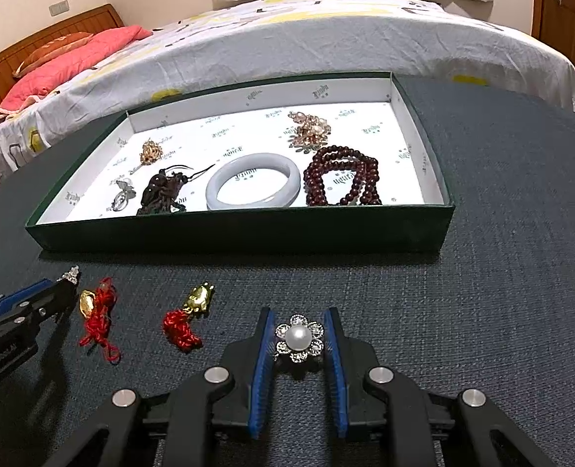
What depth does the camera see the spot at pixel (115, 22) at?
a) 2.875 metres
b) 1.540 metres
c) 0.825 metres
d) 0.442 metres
b
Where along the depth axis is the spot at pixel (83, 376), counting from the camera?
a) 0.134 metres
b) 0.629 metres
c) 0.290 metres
a
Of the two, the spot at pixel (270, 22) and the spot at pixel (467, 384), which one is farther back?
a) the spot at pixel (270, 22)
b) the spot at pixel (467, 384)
a
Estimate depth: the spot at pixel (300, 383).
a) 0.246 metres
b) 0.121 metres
b
